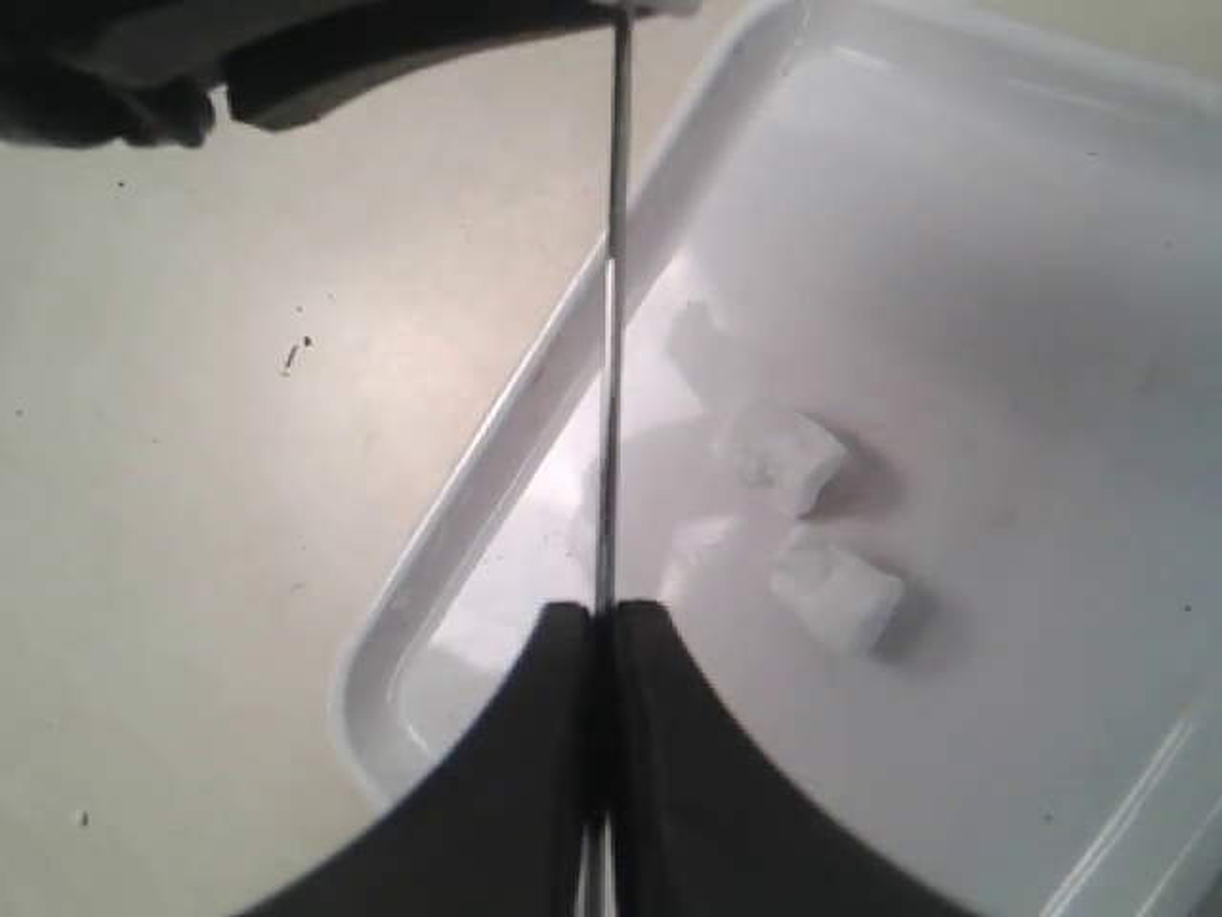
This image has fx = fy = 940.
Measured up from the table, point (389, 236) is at 0 mm.
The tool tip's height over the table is 119 mm.
